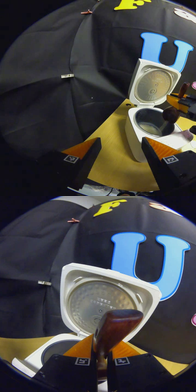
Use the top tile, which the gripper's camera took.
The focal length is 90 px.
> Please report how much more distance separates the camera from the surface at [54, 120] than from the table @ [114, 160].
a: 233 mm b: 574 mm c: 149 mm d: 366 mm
d: 366 mm
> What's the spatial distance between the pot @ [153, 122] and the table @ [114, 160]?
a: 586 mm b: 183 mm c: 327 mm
c: 327 mm
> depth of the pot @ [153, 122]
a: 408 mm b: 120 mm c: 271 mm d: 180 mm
a: 408 mm
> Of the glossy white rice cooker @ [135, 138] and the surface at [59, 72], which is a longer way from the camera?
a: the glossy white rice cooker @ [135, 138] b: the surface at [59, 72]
b: the surface at [59, 72]
